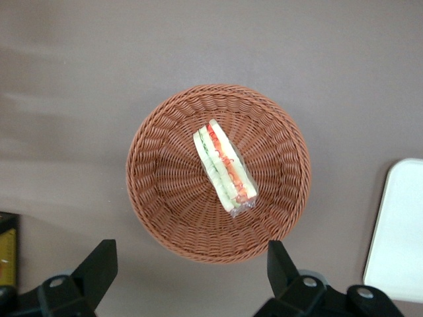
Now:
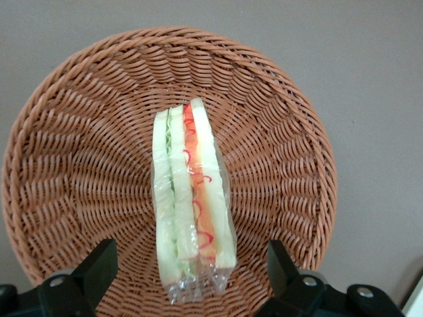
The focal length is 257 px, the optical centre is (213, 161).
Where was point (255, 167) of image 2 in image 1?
[257, 144]
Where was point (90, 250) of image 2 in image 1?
[176, 212]
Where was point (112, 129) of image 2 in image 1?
[172, 141]
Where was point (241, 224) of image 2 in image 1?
[261, 179]
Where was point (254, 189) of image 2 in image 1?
[261, 157]
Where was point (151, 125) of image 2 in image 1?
[194, 133]
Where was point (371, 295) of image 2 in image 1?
on the gripper
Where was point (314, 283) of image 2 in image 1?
on the gripper
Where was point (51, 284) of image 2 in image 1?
on the gripper
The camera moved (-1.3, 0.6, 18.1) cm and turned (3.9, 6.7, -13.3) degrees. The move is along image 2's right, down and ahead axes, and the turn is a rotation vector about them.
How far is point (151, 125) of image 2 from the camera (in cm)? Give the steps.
Same point in image 1: (194, 133)
Lens distortion: small
With the camera's turn undone = (194, 133) rotated by (-3.9, -6.7, 13.3) degrees = (169, 143)
Disparity in x = 169 - 151 = 18 px
Pixels from centre = 169 - 213 = -44 px
Depth = (focal length * move right - pixels from centre * move ahead) / disparity = (257 * (-1.3) - (-44) * 18.1) / 18 = (-334.1 - (-796.4)) / 18 = 462.3 / 18 = 25.7 cm
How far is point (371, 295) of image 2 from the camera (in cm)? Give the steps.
Same point in image 1: it moves with the camera, so can't triangulate
Estimated depth ~ 9.3 cm
